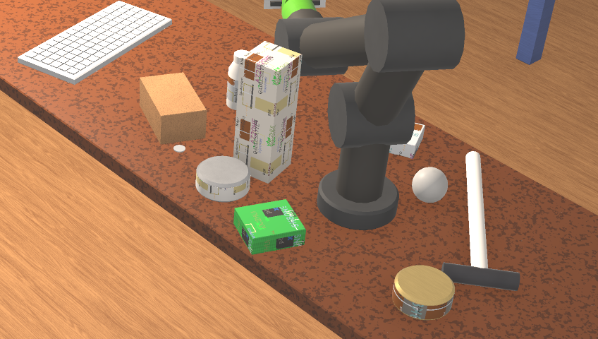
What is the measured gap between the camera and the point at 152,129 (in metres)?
1.85

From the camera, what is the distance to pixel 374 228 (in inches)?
66.03

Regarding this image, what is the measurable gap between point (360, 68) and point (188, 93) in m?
1.65

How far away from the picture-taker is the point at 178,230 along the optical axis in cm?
268.7

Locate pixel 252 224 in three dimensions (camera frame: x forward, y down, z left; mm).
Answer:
(1615, 80, 68)

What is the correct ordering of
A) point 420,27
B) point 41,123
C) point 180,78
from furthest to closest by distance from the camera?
1. point 41,123
2. point 180,78
3. point 420,27

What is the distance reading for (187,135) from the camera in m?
1.83

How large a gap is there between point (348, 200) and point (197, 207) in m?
0.23

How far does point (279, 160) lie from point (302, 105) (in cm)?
23.1

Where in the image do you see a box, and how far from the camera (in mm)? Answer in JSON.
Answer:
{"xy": [266, 109], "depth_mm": 1687}

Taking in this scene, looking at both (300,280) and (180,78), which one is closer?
(300,280)

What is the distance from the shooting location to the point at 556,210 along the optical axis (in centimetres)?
177.0

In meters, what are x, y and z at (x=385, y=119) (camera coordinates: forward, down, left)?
(1.572, -0.072, -0.123)

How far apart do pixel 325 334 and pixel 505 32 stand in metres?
1.69

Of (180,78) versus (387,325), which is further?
(180,78)

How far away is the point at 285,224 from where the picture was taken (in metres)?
1.62

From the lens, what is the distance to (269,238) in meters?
1.60

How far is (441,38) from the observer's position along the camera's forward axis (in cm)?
140.2
